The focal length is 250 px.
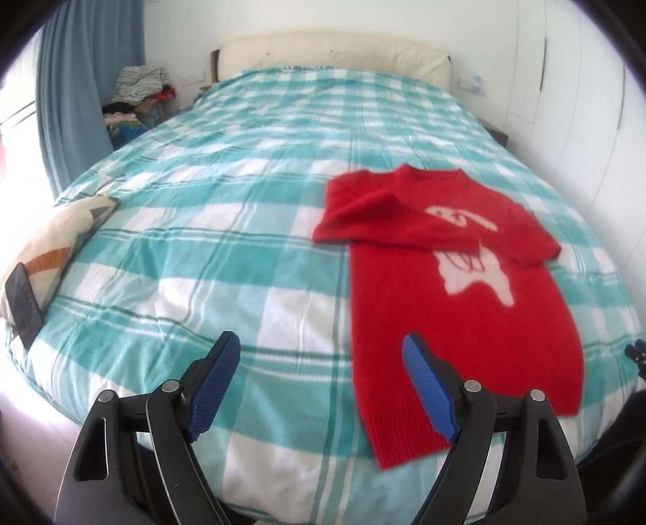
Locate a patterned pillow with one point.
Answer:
[45,242]

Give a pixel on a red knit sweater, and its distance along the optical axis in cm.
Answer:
(456, 307), 25.2 cm

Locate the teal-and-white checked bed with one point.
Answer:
(226, 259)

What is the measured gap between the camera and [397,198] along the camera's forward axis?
1.150 feet

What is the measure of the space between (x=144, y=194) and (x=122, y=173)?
0.25 metres

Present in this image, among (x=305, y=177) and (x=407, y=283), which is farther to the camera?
(x=305, y=177)

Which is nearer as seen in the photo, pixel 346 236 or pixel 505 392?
pixel 505 392

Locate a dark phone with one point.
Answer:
(22,303)

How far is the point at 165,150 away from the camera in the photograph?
0.64 metres

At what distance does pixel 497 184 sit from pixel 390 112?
0.73 m

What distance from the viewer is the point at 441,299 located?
0.26 metres

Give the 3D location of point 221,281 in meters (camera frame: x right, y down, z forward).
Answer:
(-0.120, 0.016, 0.289)

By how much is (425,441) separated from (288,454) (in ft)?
0.37

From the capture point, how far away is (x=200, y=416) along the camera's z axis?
64 millimetres

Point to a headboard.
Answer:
(335, 53)

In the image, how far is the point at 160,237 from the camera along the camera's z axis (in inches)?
13.80

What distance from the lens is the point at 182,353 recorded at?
202 millimetres

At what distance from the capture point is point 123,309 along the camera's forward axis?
24.5 centimetres

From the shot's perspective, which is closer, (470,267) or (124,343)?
(124,343)

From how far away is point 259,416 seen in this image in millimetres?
174

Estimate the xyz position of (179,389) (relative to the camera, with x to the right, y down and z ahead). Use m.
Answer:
(-0.047, 0.040, 0.066)

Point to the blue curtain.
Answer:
[81,81]

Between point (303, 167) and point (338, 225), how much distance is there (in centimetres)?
21.1
